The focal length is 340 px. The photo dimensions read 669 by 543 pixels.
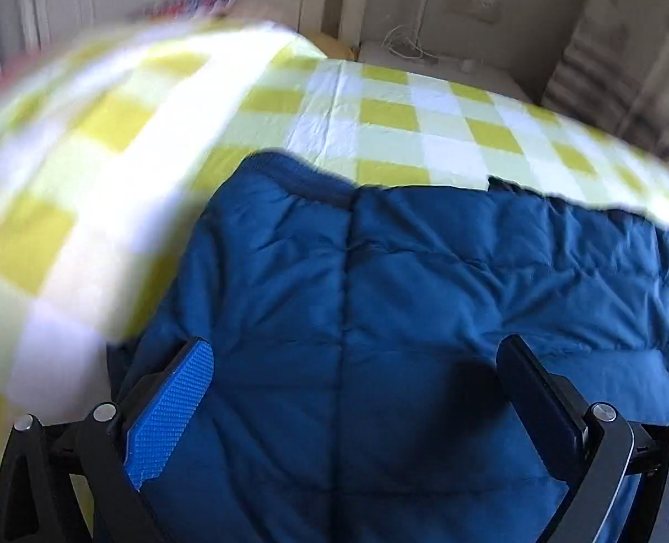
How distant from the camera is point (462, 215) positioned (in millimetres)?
152

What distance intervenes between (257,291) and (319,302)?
2.4 cm

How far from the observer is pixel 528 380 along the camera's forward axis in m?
0.089

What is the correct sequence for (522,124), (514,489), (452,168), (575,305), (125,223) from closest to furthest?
(514,489) < (575,305) < (125,223) < (452,168) < (522,124)

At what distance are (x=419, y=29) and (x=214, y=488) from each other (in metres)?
1.178

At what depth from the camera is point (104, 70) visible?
21.0 cm

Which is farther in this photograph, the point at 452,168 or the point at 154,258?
the point at 452,168

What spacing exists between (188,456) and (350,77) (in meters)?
0.384

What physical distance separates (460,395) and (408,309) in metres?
0.038

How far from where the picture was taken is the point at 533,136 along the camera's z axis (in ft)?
1.065

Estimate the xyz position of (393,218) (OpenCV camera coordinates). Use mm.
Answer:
(27, -25, 157)

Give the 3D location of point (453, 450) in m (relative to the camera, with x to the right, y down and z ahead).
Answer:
(0.040, 0.063, 0.101)

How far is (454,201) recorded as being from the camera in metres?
0.158

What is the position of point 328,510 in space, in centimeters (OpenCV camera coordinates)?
(-0.3, 7.8, 9.2)

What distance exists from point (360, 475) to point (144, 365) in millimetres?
81

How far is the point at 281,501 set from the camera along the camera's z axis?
0.301 ft

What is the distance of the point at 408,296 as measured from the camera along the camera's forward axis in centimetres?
13.1

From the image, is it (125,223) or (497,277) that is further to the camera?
(125,223)

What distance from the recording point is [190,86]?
24.7 cm

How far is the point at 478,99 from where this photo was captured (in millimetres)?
360

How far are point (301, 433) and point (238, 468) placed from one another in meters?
0.025

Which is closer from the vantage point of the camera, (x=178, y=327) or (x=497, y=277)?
(x=178, y=327)

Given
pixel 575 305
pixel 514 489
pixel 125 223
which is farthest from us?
pixel 125 223
